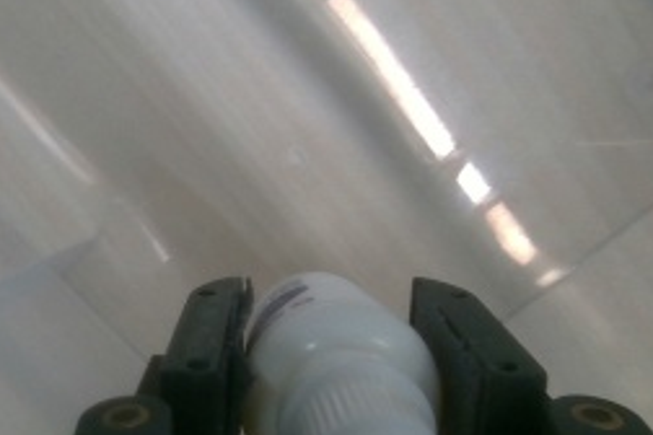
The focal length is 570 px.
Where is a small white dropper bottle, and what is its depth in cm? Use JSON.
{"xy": [340, 405], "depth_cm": 7.3}
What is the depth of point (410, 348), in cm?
8.6
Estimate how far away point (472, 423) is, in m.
0.076
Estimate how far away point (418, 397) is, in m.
0.077
